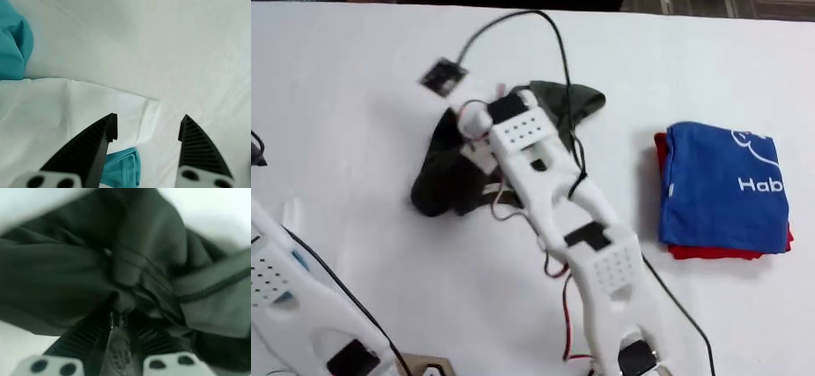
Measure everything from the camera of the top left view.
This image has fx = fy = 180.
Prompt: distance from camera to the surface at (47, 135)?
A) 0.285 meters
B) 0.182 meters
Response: B

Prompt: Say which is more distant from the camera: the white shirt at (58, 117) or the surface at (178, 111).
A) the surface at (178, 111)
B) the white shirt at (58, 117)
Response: A

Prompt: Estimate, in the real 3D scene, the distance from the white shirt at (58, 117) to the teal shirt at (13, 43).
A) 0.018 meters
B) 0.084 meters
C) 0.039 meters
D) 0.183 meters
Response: B

